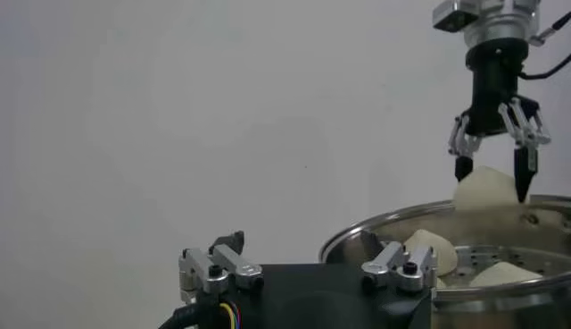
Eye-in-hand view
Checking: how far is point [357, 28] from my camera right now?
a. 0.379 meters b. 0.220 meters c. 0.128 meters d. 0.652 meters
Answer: d
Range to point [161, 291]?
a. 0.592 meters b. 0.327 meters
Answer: a
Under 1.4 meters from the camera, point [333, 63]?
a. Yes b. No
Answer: a
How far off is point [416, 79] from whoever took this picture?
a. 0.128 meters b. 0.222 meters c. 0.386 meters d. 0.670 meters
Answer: d
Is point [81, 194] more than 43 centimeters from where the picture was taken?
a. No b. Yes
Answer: b
